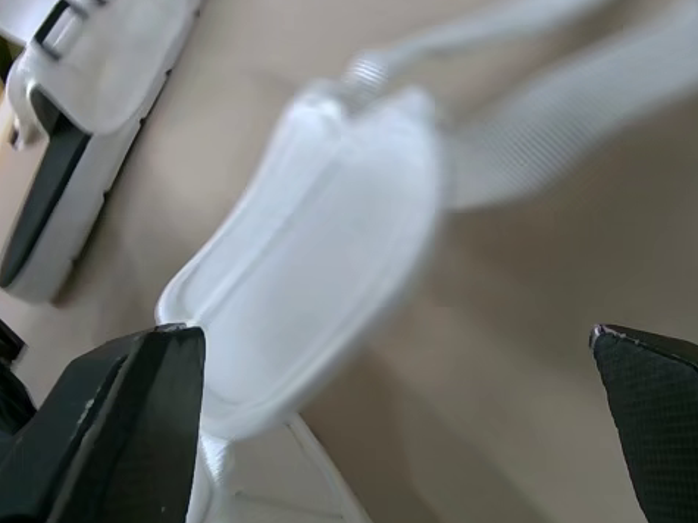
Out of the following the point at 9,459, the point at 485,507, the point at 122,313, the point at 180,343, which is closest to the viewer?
the point at 9,459

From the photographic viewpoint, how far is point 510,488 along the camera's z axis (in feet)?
0.400

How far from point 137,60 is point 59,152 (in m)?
0.073

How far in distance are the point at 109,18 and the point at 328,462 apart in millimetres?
302

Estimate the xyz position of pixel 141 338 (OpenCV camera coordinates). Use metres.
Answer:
(-0.028, 0.011, 0.077)

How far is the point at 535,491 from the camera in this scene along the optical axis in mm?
118

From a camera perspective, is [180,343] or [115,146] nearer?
[180,343]

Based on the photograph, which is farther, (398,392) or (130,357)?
(398,392)

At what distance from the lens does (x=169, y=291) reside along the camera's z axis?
0.194 metres

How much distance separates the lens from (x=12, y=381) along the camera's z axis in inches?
8.68

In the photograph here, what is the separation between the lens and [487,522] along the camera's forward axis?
0.123 m

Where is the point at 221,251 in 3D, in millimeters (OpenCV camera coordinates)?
(-39, -3, 174)

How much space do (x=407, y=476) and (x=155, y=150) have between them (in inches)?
10.88

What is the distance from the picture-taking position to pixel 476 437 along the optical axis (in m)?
0.131

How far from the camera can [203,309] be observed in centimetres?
16.5

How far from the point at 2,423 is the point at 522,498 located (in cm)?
18.3

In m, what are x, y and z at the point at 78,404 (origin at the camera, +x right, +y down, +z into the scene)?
(-0.031, 0.016, 0.064)

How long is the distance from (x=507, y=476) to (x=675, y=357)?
2.34 inches

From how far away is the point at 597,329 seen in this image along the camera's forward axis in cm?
10.0

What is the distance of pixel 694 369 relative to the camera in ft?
0.235

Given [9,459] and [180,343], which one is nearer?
[9,459]

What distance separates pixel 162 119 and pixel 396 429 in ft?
0.917

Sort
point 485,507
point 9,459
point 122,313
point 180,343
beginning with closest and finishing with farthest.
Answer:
point 9,459 → point 180,343 → point 485,507 → point 122,313
